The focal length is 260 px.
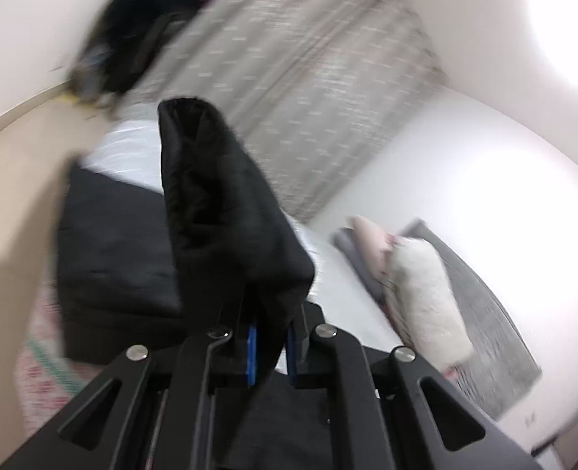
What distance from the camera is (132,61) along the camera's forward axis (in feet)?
4.231

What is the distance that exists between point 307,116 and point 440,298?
6.390 feet

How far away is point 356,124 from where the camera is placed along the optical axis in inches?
103.24

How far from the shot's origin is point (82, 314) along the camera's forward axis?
18.5 cm

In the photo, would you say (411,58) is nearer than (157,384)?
No

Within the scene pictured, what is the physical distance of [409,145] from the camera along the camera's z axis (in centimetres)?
270.5

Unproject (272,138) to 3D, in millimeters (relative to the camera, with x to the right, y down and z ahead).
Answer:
(-148, -889, 2300)

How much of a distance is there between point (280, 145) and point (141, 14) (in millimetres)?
1718

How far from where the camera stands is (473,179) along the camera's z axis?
205.4 centimetres

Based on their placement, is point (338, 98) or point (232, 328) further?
point (338, 98)

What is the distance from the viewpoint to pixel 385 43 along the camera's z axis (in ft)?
6.864

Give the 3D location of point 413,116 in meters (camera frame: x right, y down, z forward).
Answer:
(1.618, -1.485, 2.811)

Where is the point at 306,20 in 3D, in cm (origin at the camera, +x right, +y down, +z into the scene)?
(18.7, -184.9, 168.8)

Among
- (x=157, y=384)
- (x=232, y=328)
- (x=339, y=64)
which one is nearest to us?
(x=157, y=384)

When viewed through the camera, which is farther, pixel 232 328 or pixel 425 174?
pixel 425 174

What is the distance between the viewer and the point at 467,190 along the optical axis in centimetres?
206.5

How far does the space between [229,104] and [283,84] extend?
20.53 inches

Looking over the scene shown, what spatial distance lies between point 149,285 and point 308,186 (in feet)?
8.810

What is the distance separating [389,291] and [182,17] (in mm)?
2430

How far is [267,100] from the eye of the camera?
205.2cm

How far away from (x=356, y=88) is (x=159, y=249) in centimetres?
267.3

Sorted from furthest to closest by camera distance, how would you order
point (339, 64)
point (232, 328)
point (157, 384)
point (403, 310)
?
1. point (339, 64)
2. point (403, 310)
3. point (232, 328)
4. point (157, 384)

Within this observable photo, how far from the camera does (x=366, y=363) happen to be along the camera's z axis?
0.067m
